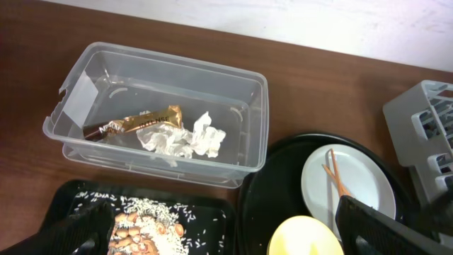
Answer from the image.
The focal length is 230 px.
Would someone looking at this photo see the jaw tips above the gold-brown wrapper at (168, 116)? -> No.
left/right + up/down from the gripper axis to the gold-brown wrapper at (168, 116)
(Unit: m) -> It's 0.102 m to the left and 0.088 m down.
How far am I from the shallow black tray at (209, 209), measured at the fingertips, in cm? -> 31.8 cm.
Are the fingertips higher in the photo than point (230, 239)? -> Yes.
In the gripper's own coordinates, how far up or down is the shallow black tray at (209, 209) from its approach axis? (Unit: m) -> The gripper's vertical error to the shallow black tray at (209, 209), expressed in its own frame, is 0.226 m down.
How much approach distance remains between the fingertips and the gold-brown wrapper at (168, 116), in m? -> About 0.301 m along the axis.
